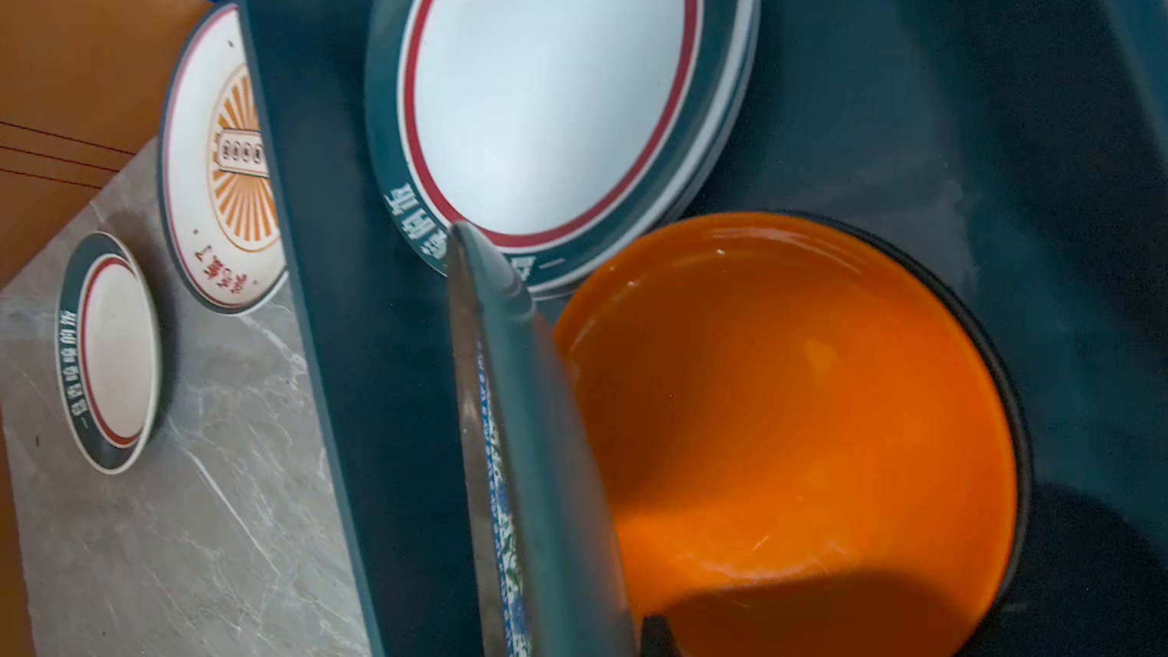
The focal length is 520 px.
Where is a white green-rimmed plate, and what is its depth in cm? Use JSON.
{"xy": [107, 341], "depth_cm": 43.9}
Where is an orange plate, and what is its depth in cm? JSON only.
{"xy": [794, 411], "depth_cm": 16.1}
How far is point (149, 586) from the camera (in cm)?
43.3
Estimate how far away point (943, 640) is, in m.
0.143
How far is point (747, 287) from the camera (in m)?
0.161
